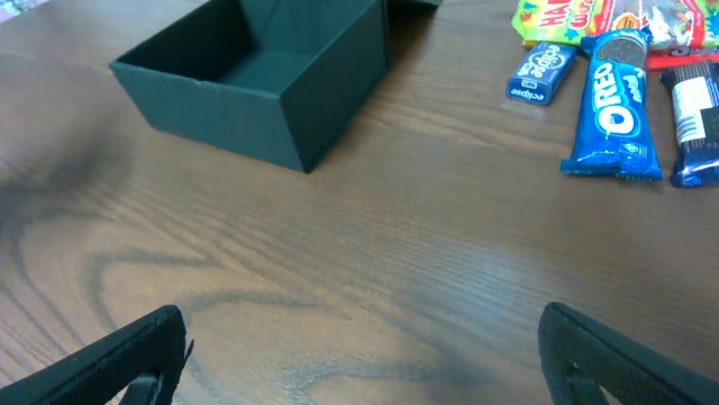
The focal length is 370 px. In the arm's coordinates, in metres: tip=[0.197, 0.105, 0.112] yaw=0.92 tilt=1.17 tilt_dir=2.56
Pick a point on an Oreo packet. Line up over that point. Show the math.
Oreo packet: pixel (612, 152)
Where the gripper would land: below the image
Error right in the image ≈ 0.160 m
Error up in the image ≈ 0.152 m
Image right, in the arm's axes = (cos(yaw), sin(yaw)) = (cos(0.92), sin(0.92)) = (0.606, 0.796)
Image up, in the arm's axes = (-sin(yaw), cos(yaw)) = (-0.796, 0.606)
Move = error right × image right + error up × image up = 0.160 × (0.606, 0.796) + 0.152 × (-0.796, 0.606) = (-0.024, 0.219) m
Goal = tip + move = (0.197, 0.105) + (-0.024, 0.219) = (0.173, 0.324) m
Length of the move = √((-0.024)² + 0.219²) = 0.220 m
Lined up already (within 0.02 m)? 0.220 ≥ 0.02, so no
